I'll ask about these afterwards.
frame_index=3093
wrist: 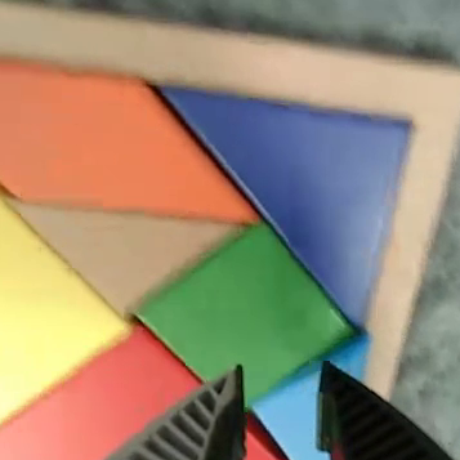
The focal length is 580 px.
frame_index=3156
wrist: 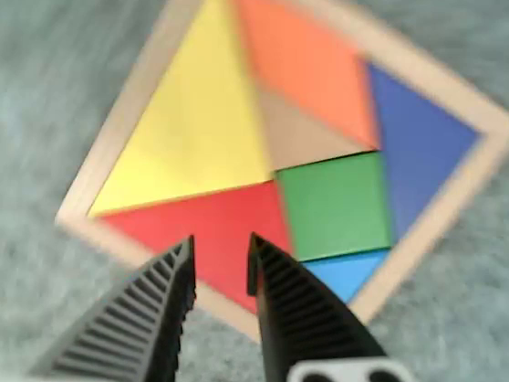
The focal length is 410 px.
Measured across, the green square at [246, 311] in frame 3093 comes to 0.034m.
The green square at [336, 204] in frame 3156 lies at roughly 0.141m from the camera.
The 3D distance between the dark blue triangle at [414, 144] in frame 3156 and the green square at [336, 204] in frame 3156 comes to 0.031m.
